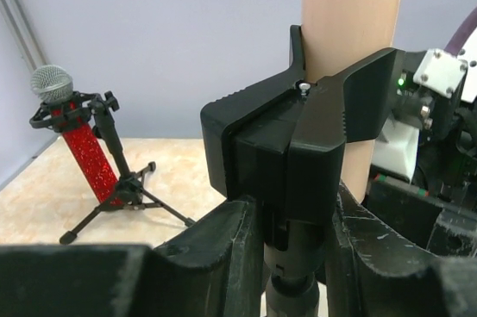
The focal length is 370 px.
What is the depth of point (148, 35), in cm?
71.9
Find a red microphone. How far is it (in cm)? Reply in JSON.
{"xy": [62, 115], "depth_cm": 50.0}
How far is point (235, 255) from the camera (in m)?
0.071
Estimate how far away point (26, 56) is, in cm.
74.7
